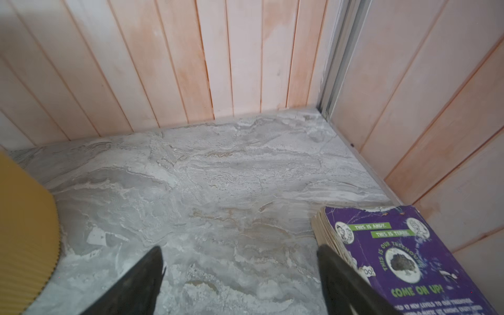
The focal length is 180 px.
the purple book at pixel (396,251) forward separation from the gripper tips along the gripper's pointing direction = 2.3 inches
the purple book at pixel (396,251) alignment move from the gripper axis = right: 6.6 inches, down: 3.2 inches
